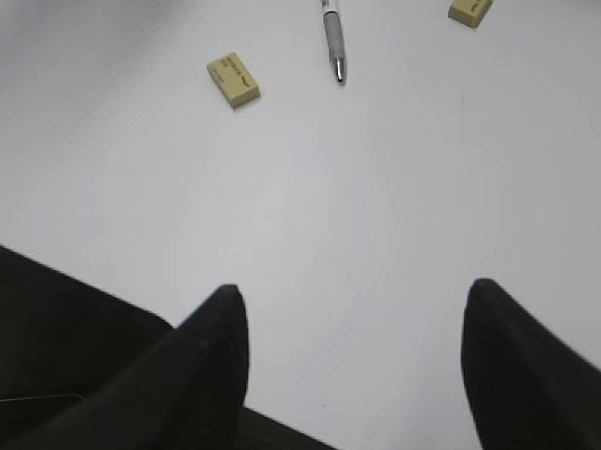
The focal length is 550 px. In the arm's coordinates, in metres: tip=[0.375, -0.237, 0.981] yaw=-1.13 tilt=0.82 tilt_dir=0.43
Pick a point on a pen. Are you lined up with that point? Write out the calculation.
Pen: at (330, 19)
Going straight down, the gripper lands at: (351, 393)
Gap right in the image ≈ -0.011 m
Gap up in the image ≈ 0.245 m
Image right, in the arm's axes = (cos(yaw), sin(yaw)) = (cos(-1.13), sin(-1.13)) = (0.427, -0.904)
Image up, in the arm's axes = (-sin(yaw), cos(yaw)) = (0.904, 0.427)
Move = gap right × image right + gap up × image up = -0.011 × (0.427, -0.904) + 0.245 × (0.904, 0.427) = (0.217, 0.115) m
Goal = tip + move = (0.375, -0.237) + (0.217, 0.115) = (0.592, -0.122) m
Length of the move = √(0.217² + 0.115²) = 0.246 m
Lined up (within 0.02 m)? 0.246 ≥ 0.02, so no
